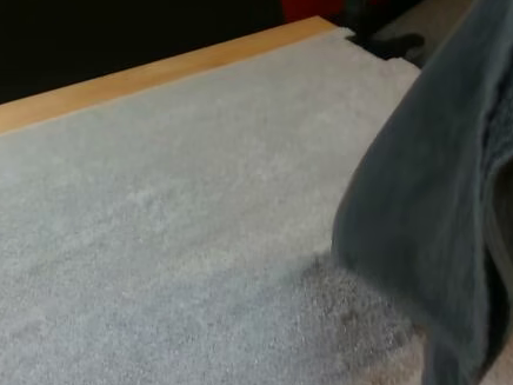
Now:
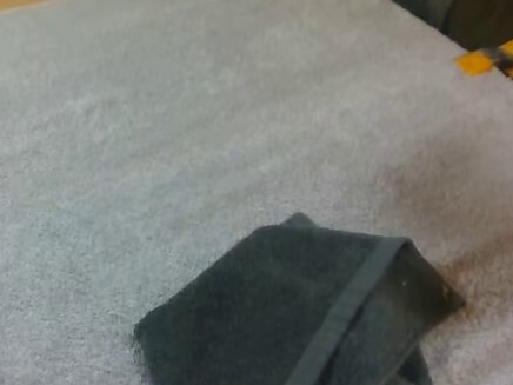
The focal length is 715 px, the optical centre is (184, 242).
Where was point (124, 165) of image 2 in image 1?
[184, 254]
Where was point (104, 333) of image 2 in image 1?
out of view
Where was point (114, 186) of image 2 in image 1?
[176, 275]
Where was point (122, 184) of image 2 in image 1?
[183, 272]
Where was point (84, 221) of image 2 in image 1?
[148, 311]
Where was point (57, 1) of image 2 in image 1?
[117, 101]
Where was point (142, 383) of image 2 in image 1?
out of view
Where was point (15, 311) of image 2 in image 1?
out of view
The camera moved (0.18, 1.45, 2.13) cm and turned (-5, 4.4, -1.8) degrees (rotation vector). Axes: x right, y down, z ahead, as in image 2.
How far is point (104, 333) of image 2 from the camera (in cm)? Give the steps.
Match in image 1: out of view, so can't triangulate
Estimated depth ≈ 37.6 cm
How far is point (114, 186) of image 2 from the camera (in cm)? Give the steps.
Match in image 1: (176, 275)
Lens distortion: small
With the camera's turn undone = (176, 275) rotated by (5, -4.4, 1.8) degrees = (121, 211)
Shift in y = 211 - 186 = 25 px
Pixels from centre = 211 - 242 = -31 px
Depth = (focal length · move down - pixels from centre · move ahead) / shift = (715 · 1.45 - (-31) · 2.13) / 25 = (1036.75 - (-66.03)) / 25 = 1102.78 / 25 = 44.1 cm
